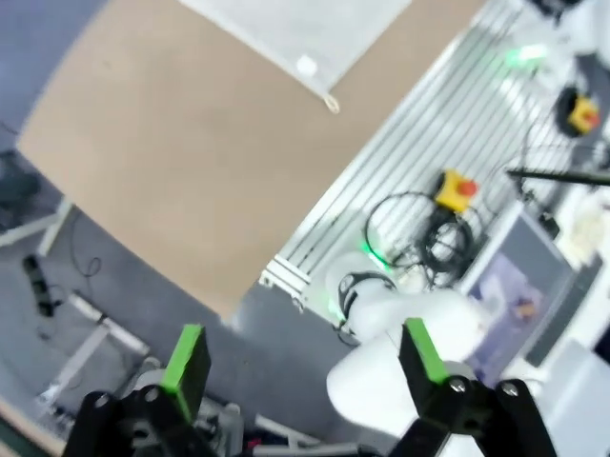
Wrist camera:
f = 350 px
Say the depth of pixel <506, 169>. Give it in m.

approx. 0.788 meters

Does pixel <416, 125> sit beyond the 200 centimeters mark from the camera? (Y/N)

N

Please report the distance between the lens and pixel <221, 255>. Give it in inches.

approx. 25.0 inches

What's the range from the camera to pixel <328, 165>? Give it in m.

approx. 0.612 meters

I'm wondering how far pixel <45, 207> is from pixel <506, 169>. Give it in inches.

approx. 76.5 inches

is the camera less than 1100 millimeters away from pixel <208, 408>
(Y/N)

N

